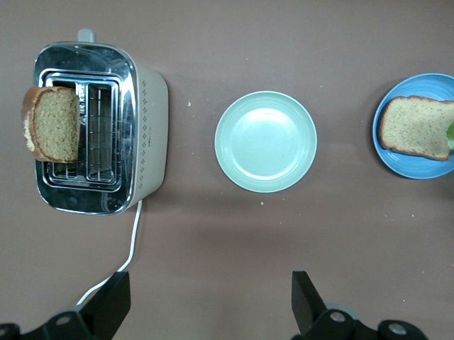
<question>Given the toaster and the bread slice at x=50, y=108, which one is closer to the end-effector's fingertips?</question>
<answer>the toaster</answer>
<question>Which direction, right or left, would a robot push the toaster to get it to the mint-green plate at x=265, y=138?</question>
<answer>right</answer>
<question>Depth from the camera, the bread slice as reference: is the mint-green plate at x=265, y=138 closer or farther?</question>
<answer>farther</answer>
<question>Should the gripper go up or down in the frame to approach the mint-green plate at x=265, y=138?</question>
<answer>up</answer>
